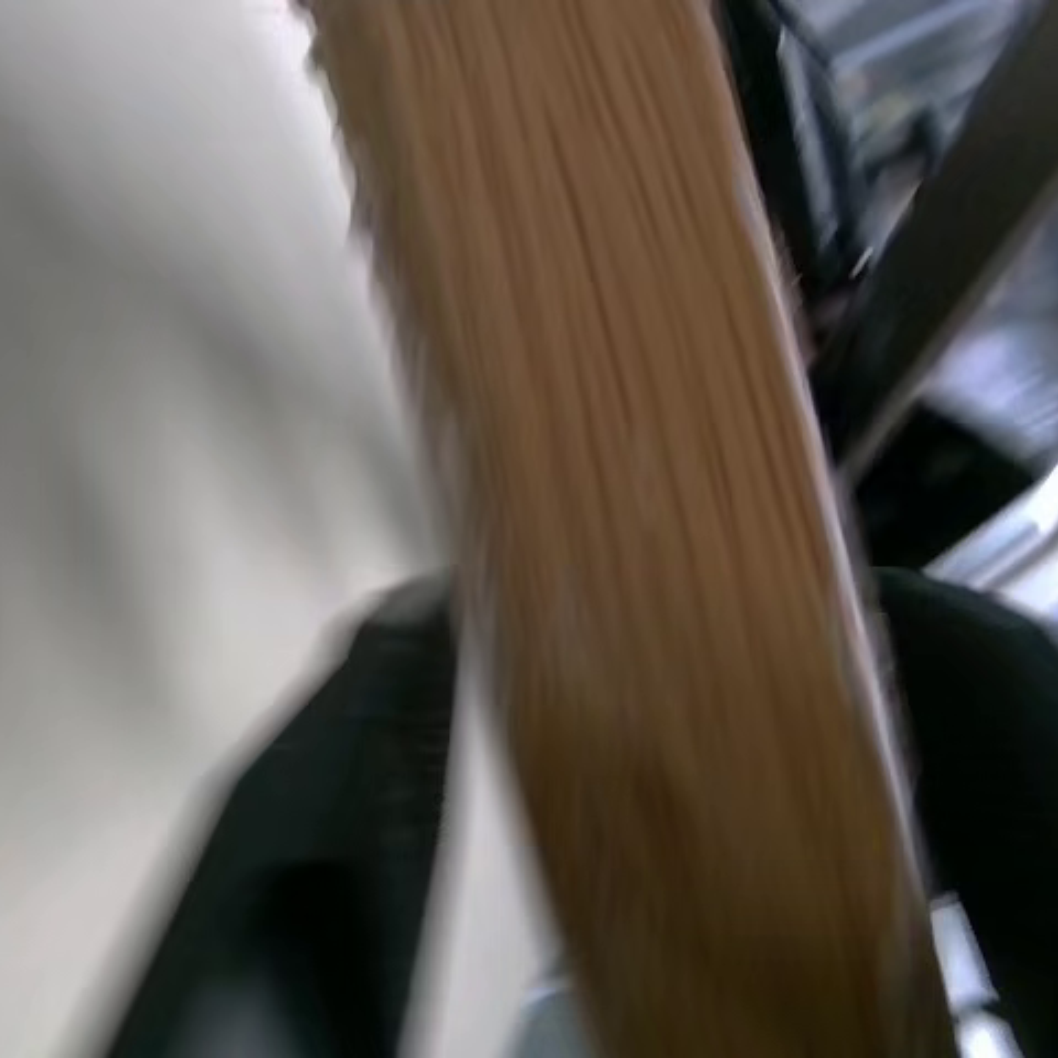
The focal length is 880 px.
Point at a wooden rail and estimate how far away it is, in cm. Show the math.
Pixel: (635, 552)
Edge pixels: (459, 574), (826, 473)
Apparent size = √((826 - 459)² + (574 - 473)²) = 381 px
Actual size ≈ 3.0 cm
Depth = focal length · actual size / apparent size = 880 · 3.0 / 381 = 6.9 cm
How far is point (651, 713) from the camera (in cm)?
6.5
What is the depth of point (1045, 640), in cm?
7.4
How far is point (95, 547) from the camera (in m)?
0.157
